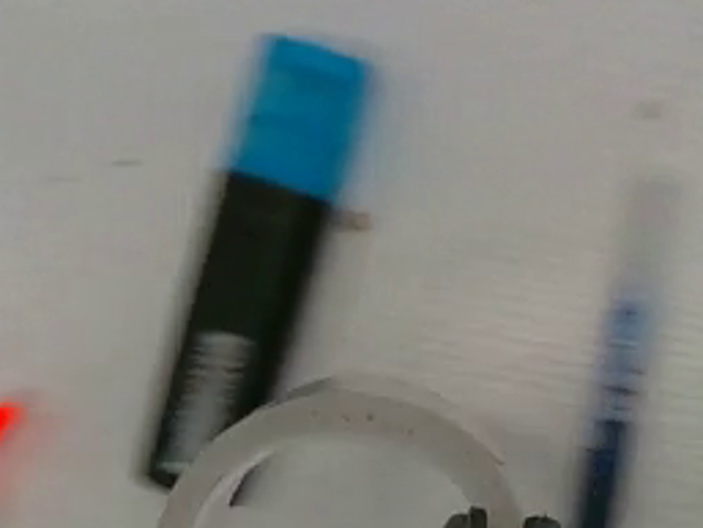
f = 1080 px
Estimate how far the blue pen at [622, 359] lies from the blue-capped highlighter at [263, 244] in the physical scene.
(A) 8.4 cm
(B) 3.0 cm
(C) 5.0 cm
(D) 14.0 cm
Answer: (A)
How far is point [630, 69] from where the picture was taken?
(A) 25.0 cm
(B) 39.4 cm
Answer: (A)
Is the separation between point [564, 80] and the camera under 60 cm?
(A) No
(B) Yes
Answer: (B)
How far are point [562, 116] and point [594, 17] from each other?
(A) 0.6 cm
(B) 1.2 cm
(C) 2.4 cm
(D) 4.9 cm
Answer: (C)
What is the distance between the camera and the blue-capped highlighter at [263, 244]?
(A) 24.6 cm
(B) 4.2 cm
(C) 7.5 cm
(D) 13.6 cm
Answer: (A)
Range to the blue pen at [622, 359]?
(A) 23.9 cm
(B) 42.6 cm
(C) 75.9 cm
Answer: (A)
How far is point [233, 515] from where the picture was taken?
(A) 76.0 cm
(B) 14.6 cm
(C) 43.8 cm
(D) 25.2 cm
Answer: (D)
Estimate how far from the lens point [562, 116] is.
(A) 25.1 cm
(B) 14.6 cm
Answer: (A)
